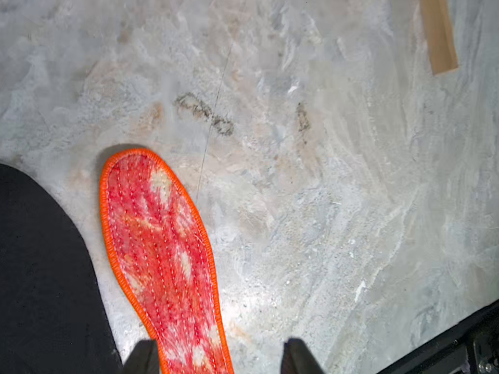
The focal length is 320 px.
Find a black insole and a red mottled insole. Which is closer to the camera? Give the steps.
Black insole: at (19, 276), depth ≈ 21.3 cm
Red mottled insole: at (158, 245), depth ≈ 24.9 cm
Depths: 21.3 < 24.9
Closer: black insole
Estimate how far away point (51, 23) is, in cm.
23.4
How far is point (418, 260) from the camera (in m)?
0.37
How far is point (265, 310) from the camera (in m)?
0.29
